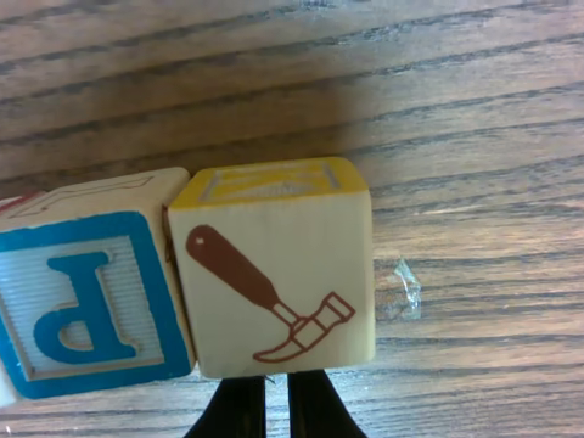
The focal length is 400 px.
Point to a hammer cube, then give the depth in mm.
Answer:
(268,279), 60 mm

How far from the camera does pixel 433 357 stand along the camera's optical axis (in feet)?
0.339

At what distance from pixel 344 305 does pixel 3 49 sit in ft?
0.264

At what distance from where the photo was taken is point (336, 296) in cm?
6.1

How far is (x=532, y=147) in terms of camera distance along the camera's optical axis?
0.284 ft

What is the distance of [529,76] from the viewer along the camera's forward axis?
0.268 ft

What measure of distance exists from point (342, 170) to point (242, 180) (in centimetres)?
1.8

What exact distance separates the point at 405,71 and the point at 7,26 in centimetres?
7.8

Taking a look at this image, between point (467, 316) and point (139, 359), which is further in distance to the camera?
point (467, 316)

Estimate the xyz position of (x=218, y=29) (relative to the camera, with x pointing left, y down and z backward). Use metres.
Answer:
(0.014, -0.037, -0.076)

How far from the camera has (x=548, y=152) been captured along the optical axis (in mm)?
87

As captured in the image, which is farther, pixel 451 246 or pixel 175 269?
pixel 451 246

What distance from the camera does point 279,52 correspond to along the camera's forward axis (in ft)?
0.256

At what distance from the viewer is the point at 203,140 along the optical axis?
0.083 m

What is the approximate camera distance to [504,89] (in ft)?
0.270

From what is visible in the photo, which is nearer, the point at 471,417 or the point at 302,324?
the point at 302,324

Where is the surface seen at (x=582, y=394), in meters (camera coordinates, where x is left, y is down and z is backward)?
(-0.081, 0.049, -0.110)

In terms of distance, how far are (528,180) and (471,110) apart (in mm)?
22
